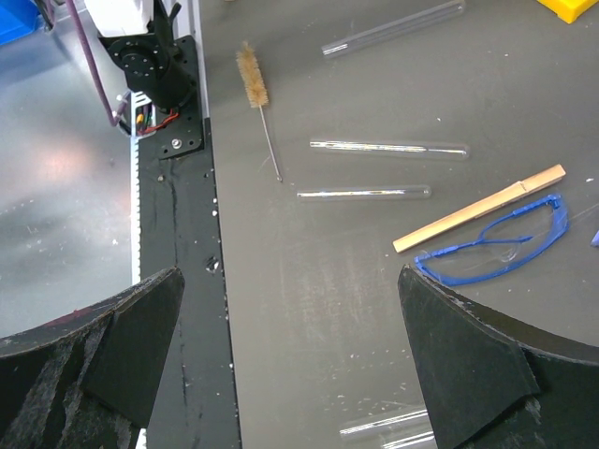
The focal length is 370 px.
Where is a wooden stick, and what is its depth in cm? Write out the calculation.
Pixel: (549, 177)
Edges: (394, 246), (563, 170)
Size in the image = √((563 − 394)² + (246 − 170)²) = 185 px
Physical size ≈ 17.8 cm
Depth = focal length × physical size / size in the image = 370 × 17.8 / 185 = 35.6 cm
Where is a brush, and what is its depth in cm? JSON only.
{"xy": [256, 93], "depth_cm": 48.2}
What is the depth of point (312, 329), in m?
0.398
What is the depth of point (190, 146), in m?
0.497
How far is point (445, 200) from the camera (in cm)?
39.3
